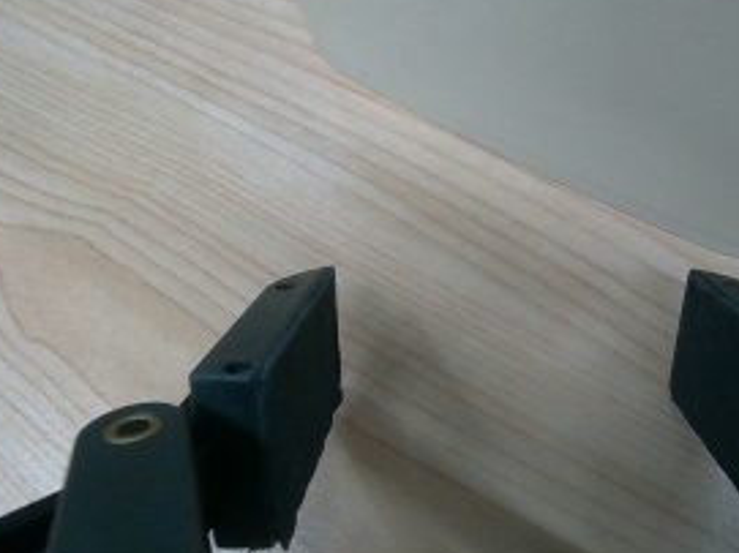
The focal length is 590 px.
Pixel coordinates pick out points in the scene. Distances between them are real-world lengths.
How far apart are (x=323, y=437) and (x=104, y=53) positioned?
5.44 inches

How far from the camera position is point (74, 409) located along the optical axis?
0.411ft

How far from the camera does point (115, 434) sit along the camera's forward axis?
66 mm

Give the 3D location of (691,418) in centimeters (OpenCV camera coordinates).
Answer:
(5.5, 2.4, 9.5)

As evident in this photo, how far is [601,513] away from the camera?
9.6cm

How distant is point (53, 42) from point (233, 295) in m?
0.104

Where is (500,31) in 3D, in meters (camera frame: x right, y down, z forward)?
(0.023, -0.043, 0.103)

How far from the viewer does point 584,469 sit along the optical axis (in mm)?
99

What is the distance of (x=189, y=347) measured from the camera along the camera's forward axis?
127 millimetres

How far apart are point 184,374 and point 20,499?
3.6cm

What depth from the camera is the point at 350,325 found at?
0.398 feet

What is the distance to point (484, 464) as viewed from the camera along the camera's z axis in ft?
0.340

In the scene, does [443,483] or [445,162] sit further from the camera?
[445,162]

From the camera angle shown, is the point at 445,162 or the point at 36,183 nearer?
the point at 445,162

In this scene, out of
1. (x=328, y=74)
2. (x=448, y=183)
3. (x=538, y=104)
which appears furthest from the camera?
(x=328, y=74)

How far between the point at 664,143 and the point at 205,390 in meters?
0.083

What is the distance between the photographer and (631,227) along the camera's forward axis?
0.387ft

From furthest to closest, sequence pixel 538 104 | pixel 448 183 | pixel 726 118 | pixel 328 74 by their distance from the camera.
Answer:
pixel 328 74, pixel 448 183, pixel 538 104, pixel 726 118

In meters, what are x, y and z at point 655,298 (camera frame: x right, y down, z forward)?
(0.056, 0.004, 0.110)

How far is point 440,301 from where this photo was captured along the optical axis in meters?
0.120

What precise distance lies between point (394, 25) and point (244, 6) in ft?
0.224

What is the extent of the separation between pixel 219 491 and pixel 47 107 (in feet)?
0.448

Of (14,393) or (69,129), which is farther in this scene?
(69,129)
